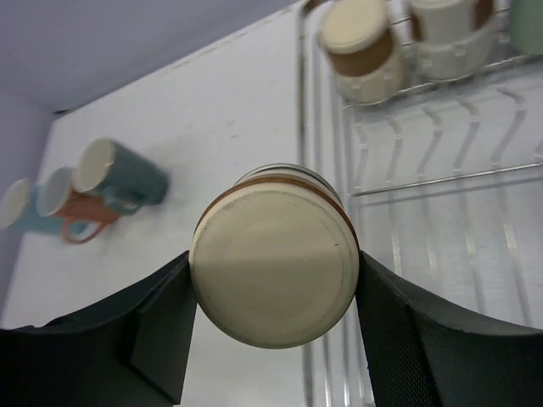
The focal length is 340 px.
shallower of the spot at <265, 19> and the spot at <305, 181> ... the spot at <305, 181>
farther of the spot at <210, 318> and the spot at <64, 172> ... the spot at <64, 172>
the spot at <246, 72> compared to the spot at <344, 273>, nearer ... the spot at <344, 273>
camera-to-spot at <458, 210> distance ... 31.1 centimetres
